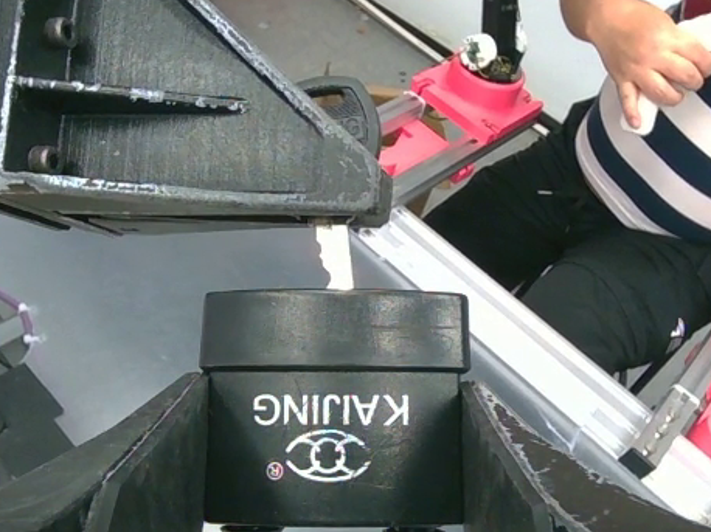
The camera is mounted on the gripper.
width (the black padlock) ... 49mm
camera range to the black padlock ... 129mm
